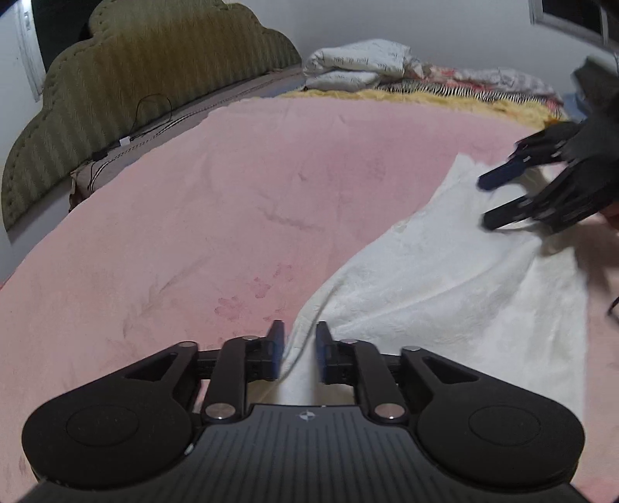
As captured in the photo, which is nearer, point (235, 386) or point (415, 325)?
point (235, 386)

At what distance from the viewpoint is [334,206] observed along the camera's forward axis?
0.26 metres

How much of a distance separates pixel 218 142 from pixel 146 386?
18.20 inches

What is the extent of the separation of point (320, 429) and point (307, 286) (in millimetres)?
141

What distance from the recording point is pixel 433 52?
1.30 m

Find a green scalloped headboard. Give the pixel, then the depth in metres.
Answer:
(154, 77), 1.009 metres

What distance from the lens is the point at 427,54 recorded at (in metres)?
1.33

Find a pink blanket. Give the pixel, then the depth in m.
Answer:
[193,217], 0.287 m

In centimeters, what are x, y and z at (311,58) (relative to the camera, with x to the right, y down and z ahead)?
(1.8, -65.4, 77.0)

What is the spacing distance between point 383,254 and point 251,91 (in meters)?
1.24

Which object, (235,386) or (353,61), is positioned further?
(353,61)

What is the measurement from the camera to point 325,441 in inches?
2.06

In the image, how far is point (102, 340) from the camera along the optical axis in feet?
0.61

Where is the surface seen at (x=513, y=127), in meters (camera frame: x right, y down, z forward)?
(0.361, -0.234, 0.369)

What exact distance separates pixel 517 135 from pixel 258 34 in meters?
1.70

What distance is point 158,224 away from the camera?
29.0 centimetres

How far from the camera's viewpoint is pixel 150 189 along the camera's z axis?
1.207 ft

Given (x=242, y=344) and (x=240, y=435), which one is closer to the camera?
(x=240, y=435)

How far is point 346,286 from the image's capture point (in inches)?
6.70
